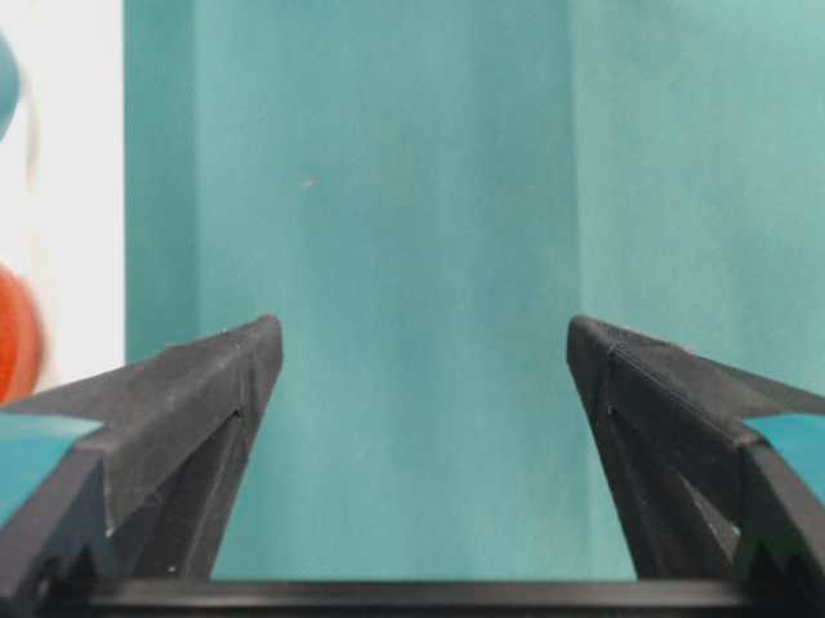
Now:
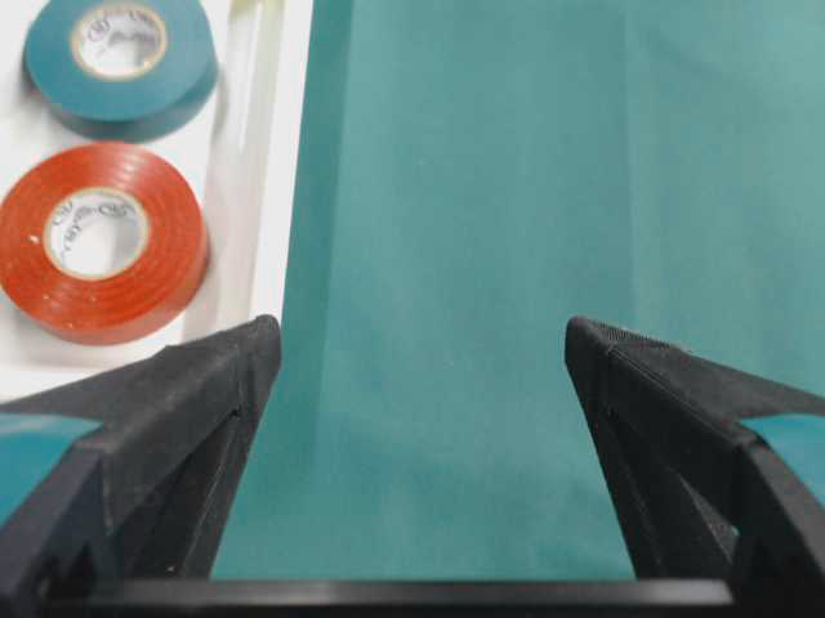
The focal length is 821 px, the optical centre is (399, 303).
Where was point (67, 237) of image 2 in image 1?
out of view
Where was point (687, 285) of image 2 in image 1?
[650, 322]
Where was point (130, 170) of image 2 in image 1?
out of view
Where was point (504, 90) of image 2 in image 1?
[411, 61]
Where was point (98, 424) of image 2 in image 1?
on the gripper
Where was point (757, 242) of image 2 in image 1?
[739, 255]
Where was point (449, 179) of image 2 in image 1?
[343, 200]
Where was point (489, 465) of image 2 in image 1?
[409, 578]
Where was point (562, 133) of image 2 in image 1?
[489, 119]
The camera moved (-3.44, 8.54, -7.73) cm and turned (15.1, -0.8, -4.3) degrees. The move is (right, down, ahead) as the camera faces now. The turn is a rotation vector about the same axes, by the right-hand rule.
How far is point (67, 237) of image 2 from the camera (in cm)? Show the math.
Same point in image 1: out of view, so can't triangulate
Depth ≈ 31.1 cm
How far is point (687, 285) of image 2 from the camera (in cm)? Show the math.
Same point in image 1: (650, 322)
Lens distortion: small
With the camera's turn undone = (650, 322) rotated by (-15.1, 0.8, 4.3) degrees = (664, 566)
Parallax in y = 566 - 285 = 281 px
Pixels from centre = 566 - 303 = 263 px
Depth = (focal length * move down - pixels from centre * move ahead) / parallax = (821 * 8.54 - 263 * (-7.73)) / 281 = (7011.34 - (-2032.99)) / 281 = 9044.33 / 281 = 32.2 cm
